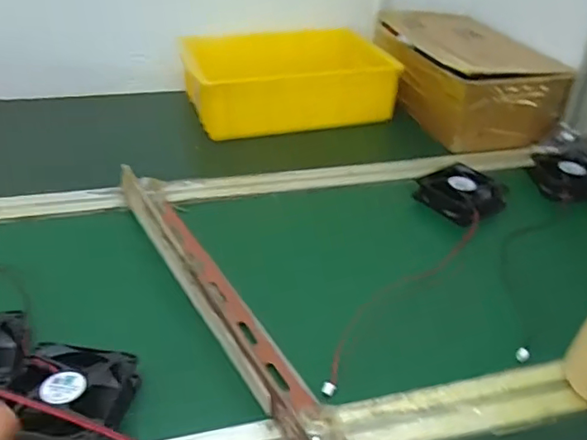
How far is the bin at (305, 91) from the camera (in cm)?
83.6
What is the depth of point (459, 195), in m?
0.634
